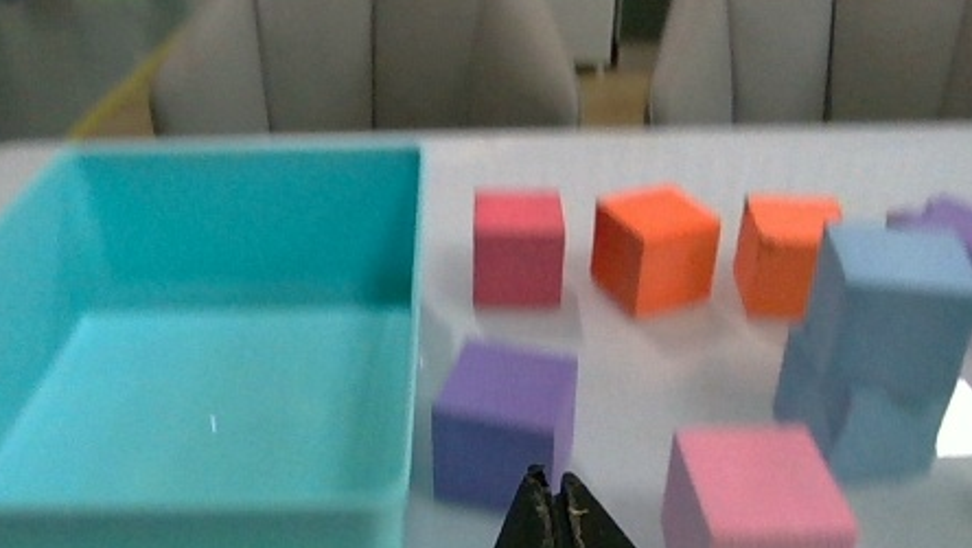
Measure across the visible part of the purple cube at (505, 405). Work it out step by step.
Real span ≈ 7.7 cm
Endpoints: (489, 504), (515, 347)
Apparent span = sqrt((515 - 489)^2 + (504 - 347)^2) = 159 px
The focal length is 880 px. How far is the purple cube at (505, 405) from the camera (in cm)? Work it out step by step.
Depth = focal length * real span / apparent span = 880 * 7.7 / 159 = 42.6 cm
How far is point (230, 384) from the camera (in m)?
0.521
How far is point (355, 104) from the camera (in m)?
1.003
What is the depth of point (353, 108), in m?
1.003
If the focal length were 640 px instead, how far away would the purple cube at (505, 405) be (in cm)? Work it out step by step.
Depth = focal length * real span / apparent span = 640 * 7.7 / 159 = 31.0 cm
